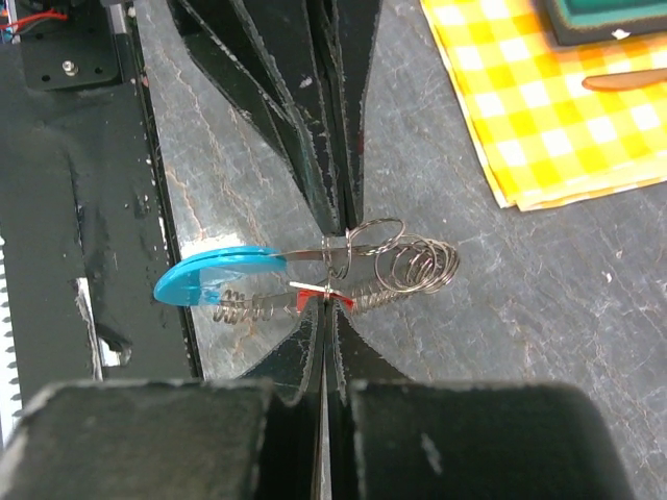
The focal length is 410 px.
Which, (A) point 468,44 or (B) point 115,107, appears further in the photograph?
(A) point 468,44

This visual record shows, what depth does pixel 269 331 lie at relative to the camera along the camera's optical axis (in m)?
0.309

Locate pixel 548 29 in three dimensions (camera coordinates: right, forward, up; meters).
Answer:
(0.216, 0.401, 0.220)

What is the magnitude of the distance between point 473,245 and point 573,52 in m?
0.232

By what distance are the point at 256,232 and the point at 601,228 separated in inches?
12.06

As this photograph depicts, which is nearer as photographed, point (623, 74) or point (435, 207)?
point (435, 207)

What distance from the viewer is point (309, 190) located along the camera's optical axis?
0.405 ft

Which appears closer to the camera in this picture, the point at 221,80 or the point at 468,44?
the point at 221,80

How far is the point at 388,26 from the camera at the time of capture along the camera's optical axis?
15.23 inches

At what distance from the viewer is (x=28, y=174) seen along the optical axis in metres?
0.312

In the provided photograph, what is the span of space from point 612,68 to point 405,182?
254 mm

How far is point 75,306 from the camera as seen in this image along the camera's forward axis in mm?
293

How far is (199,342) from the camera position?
0.990 feet

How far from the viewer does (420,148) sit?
36.1cm

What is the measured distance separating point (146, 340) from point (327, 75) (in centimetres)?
26.3

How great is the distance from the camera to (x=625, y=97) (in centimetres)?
39.7

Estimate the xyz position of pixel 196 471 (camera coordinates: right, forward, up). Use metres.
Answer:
(-0.010, 0.030, -0.016)
